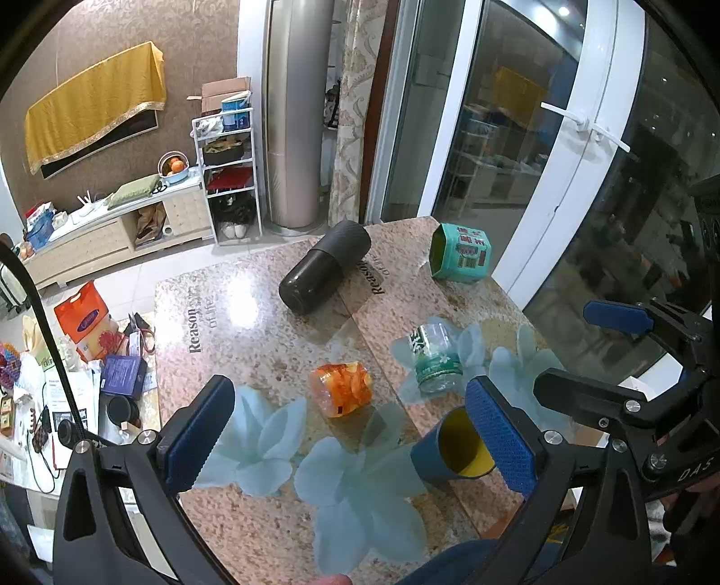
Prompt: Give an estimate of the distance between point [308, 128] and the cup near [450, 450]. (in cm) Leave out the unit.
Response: 157.7

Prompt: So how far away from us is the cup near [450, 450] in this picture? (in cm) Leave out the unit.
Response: 30.2

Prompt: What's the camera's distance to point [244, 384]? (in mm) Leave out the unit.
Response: 347

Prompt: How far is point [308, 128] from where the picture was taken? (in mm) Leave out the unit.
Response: 1314

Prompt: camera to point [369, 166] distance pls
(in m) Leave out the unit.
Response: 1.552

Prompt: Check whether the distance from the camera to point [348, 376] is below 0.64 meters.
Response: yes

